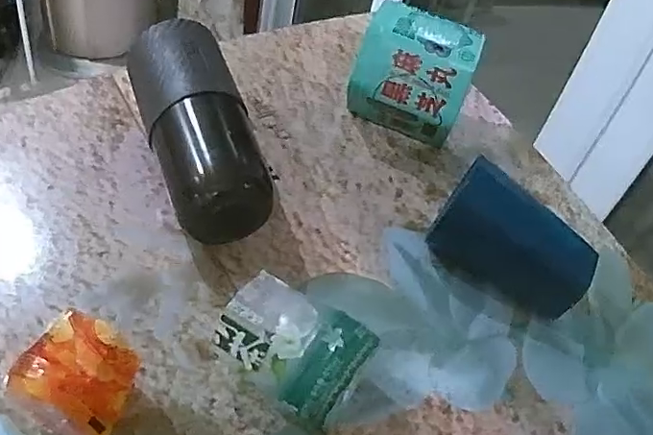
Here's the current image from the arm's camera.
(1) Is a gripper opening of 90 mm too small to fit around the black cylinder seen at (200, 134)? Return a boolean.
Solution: false
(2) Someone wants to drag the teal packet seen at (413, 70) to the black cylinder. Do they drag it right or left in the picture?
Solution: left
